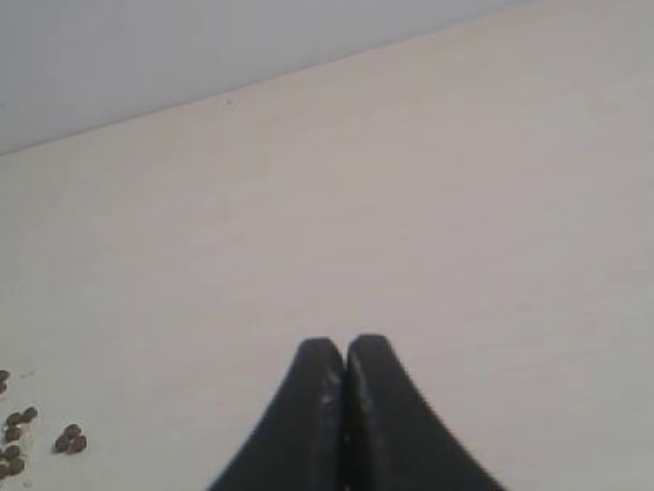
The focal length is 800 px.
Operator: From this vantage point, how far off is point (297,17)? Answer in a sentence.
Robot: The camera is separated from point (297,17) by 25.1 inches.
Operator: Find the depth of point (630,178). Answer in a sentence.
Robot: The distance between the lens and point (630,178) is 17.1 inches.
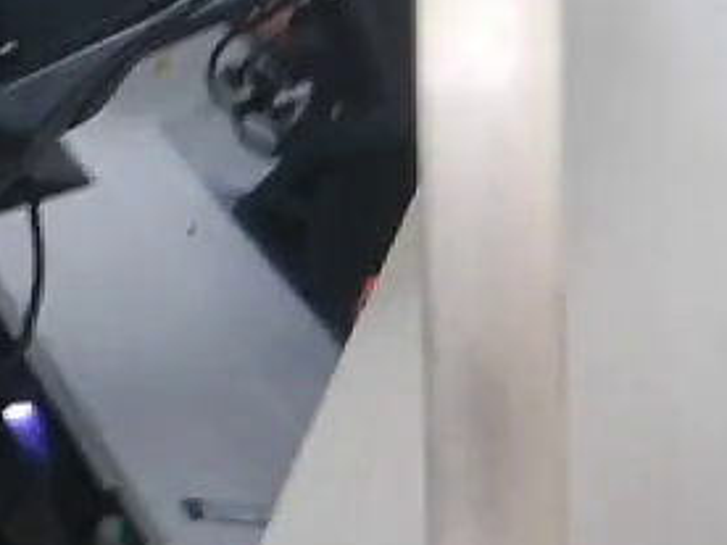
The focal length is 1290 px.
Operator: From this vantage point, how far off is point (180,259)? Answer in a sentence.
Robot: The camera is separated from point (180,259) by 52.4 inches.
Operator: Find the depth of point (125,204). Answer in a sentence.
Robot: The distance between the lens and point (125,204) is 51.8 inches.
